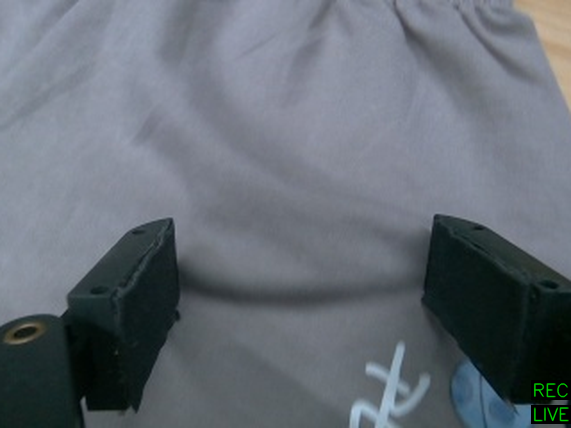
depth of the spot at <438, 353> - 3.6 inches
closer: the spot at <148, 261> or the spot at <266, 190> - the spot at <148, 261>
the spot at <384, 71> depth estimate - 5.8 inches
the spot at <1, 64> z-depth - 5.8 inches
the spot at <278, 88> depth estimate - 5.6 inches
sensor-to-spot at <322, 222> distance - 4.6 inches
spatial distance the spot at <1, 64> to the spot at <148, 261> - 5.2 inches
